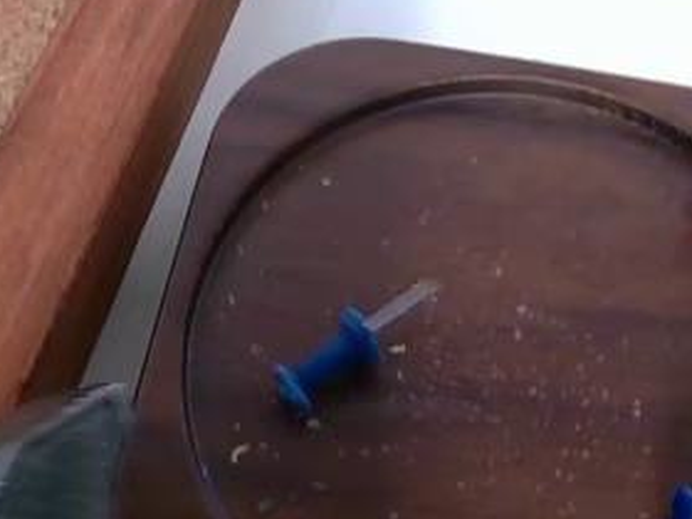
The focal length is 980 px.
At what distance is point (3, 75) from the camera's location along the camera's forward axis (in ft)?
0.463

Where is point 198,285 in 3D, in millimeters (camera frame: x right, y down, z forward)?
(-19, 3, 125)

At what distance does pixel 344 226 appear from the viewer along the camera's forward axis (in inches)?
5.22

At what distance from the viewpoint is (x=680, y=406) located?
12.4 centimetres

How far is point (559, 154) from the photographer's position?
142 millimetres

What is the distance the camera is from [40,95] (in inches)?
5.36

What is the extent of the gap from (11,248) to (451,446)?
6.1 centimetres

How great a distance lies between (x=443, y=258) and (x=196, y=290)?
3.4cm

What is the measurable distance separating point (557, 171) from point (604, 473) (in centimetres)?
4.4

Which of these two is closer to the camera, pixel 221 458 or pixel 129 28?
pixel 221 458

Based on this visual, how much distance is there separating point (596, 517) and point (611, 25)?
0.087 meters

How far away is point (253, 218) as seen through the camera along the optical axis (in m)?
0.131

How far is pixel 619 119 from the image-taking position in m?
0.146

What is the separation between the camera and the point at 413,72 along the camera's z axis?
0.145m

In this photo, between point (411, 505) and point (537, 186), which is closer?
point (411, 505)

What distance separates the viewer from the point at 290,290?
127mm

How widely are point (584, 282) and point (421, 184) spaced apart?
2.6cm

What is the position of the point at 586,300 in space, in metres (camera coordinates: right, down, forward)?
(0.032, 0.006, 0.132)

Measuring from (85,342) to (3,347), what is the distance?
13mm

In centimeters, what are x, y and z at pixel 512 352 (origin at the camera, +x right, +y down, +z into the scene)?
(2.2, 1.2, 12.7)

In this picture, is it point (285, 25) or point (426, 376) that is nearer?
point (426, 376)
